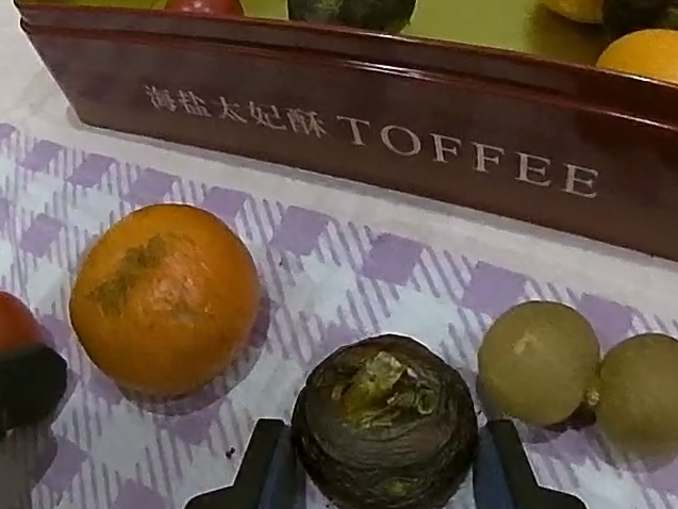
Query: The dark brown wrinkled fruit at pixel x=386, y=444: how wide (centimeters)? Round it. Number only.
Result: 3
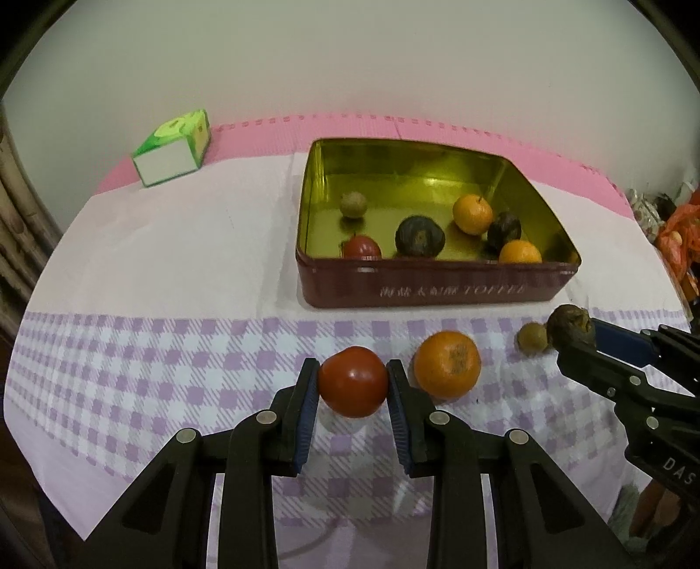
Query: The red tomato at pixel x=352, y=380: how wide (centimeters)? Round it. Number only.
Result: 3
